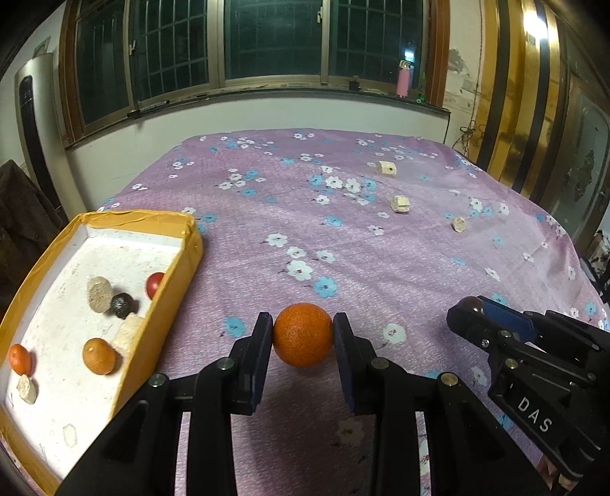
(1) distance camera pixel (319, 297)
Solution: 19.4 centimeters
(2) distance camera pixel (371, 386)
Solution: 7.1 centimeters
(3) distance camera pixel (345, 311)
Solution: 18.4 centimeters
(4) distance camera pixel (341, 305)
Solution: 18.9 centimeters
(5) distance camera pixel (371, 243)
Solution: 24.3 centimeters
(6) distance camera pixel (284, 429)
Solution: 11.8 centimeters
